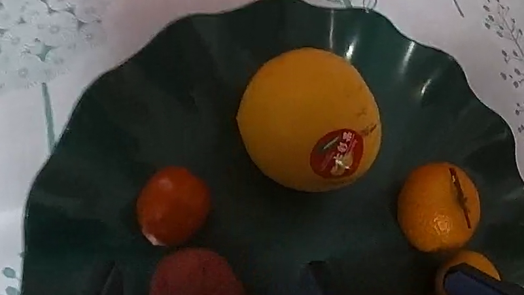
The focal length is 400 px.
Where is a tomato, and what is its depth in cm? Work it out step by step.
Location: (172, 205)
Endpoints: (147, 238), (197, 176)
Apparent size = √((197 − 147)² + (238 − 176)²) = 80 px
Physical size ≈ 3.0 cm
Depth = focal length × physical size / apparent size = 400 × 3.0 / 80 = 15.0 cm
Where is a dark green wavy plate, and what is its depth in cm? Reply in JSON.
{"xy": [103, 146], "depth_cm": 15.4}
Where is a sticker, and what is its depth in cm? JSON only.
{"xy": [337, 154], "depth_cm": 13.2}
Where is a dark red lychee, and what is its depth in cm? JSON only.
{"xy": [197, 293], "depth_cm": 13.5}
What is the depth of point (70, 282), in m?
0.142
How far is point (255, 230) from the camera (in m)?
0.165
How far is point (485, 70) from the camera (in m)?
0.207
